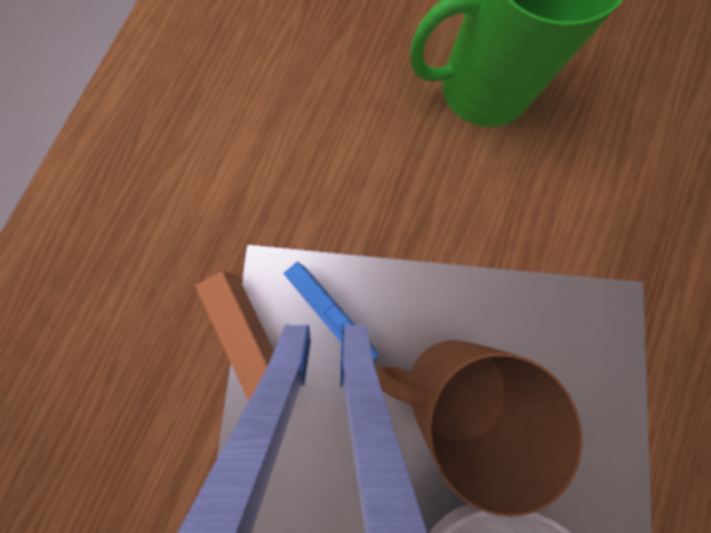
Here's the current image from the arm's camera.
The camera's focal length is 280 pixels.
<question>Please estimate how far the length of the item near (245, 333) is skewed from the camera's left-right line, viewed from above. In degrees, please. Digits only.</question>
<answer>62</answer>
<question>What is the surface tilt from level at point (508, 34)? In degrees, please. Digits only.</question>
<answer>89</answer>
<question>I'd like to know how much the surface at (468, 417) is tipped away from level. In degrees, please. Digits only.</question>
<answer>0</answer>
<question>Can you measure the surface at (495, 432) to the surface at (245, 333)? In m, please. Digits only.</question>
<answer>0.198</answer>
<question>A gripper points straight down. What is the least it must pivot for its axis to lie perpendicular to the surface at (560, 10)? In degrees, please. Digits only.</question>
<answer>90</answer>
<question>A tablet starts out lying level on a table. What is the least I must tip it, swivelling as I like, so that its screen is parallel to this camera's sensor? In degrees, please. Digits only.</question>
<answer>7</answer>
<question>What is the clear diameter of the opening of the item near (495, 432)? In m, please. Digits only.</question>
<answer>0.078</answer>
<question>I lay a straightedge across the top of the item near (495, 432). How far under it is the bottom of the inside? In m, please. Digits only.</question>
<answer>0.073</answer>
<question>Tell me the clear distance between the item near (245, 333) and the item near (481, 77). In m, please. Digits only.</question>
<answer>0.212</answer>
